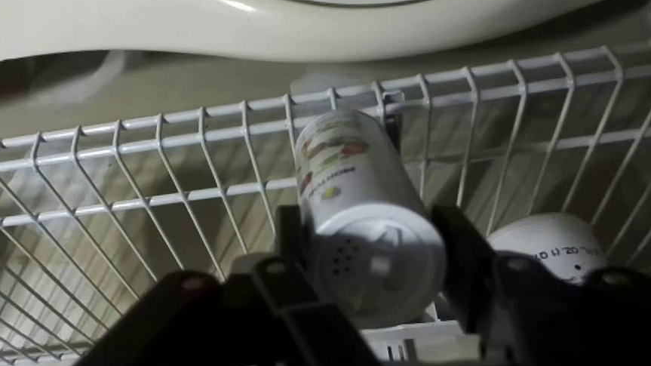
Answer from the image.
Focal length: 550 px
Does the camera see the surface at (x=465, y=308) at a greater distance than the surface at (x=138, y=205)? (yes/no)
no
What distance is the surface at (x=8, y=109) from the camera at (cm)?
approximately 80.6 centimeters
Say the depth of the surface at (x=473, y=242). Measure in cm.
approximately 14.4 centimeters
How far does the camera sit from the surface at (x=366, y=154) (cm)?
approximately 18.1 centimeters
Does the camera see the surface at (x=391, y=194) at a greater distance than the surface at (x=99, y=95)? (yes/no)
no
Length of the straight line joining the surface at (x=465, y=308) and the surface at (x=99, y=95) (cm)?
approximately 78.2 centimeters
